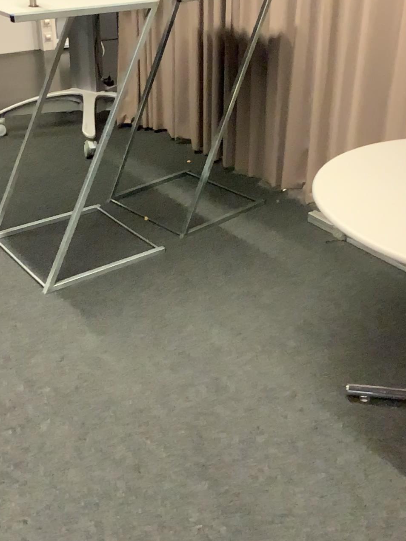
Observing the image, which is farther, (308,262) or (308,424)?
(308,262)

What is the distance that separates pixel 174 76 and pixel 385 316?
2162 mm

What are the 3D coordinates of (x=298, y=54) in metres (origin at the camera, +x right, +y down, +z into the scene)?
(0.46, -1.04, 3.20)

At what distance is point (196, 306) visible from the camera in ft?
8.80

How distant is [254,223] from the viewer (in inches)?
131

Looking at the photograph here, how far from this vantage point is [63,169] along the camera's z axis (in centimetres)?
387

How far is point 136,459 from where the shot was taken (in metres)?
1.99

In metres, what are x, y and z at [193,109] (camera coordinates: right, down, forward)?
(-0.06, -0.98, 4.06)

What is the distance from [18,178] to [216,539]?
99.3 inches

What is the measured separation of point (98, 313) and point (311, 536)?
3.95 feet

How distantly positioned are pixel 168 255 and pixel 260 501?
1381 millimetres

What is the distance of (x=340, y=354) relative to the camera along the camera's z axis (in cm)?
242

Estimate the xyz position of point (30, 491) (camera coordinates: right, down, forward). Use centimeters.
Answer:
(-46, 59, 187)

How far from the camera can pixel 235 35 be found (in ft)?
11.9

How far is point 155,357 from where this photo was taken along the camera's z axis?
240cm

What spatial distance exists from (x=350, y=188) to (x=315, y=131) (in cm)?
149

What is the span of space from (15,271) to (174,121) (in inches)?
68.7

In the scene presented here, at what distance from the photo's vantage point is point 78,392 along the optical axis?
2230 mm

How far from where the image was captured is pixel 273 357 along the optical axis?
241cm
